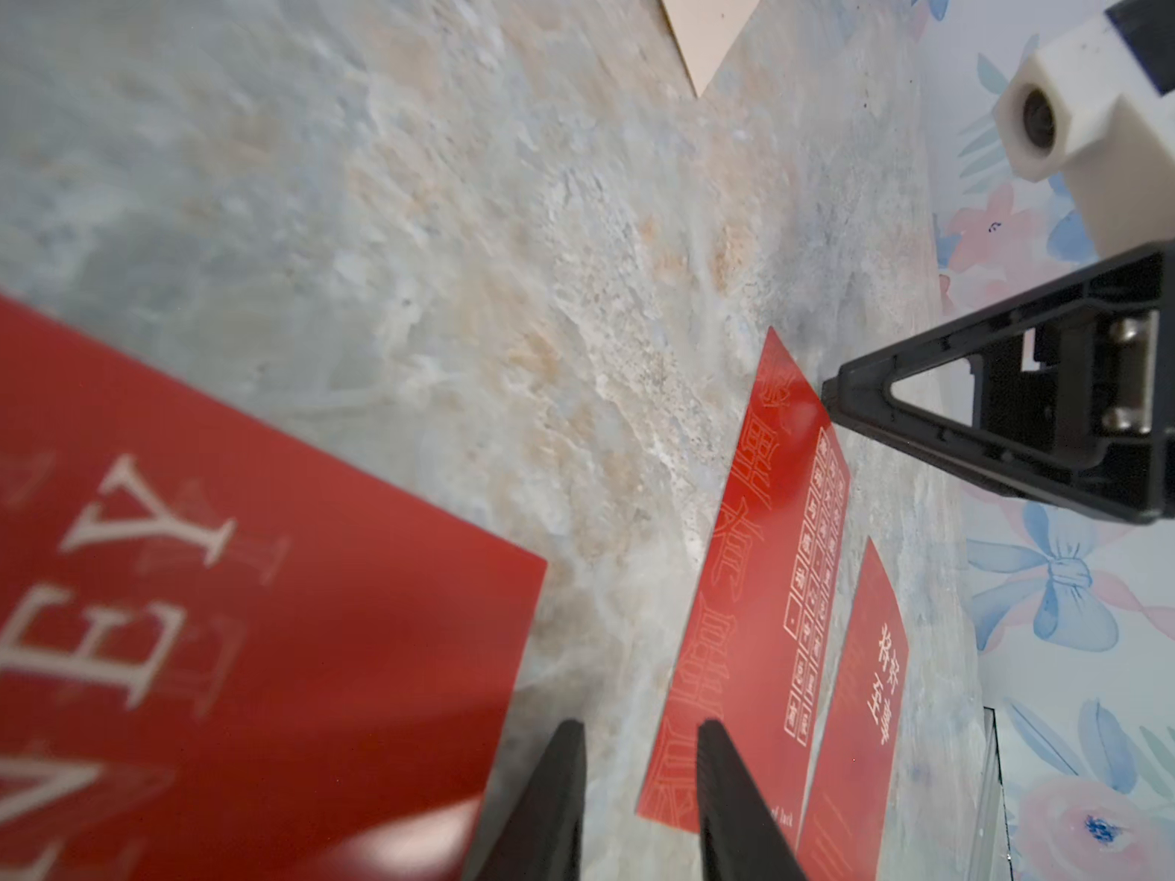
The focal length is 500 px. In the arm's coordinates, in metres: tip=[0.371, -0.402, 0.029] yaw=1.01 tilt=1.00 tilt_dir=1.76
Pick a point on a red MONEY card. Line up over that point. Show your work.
Red MONEY card: at (754, 641)
Spot straight below the gripper: (595, 722)
Error right in the image ≈ 0.067 m
Error up in the image ≈ 0.004 m
Image right, in the arm's axes = (cos(yaw), sin(yaw)) = (cos(1.01), sin(1.01)) = (0.532, 0.847)
Image up, in the arm's axes = (-sin(yaw), cos(yaw)) = (-0.847, 0.532)
Move = error right * image right + error up * image up = 0.067 * (0.532, 0.847) + 0.004 * (-0.847, 0.532) = (0.032, 0.059) m
Target = tip + move = (0.371, -0.402) + (0.032, 0.059) = (0.403, -0.343) m
Distance to move = sqrt(0.032^2 + 0.059^2) = 0.067 m
Already lined up (within 0.02 m)? 0.067 >= 0.02, so no
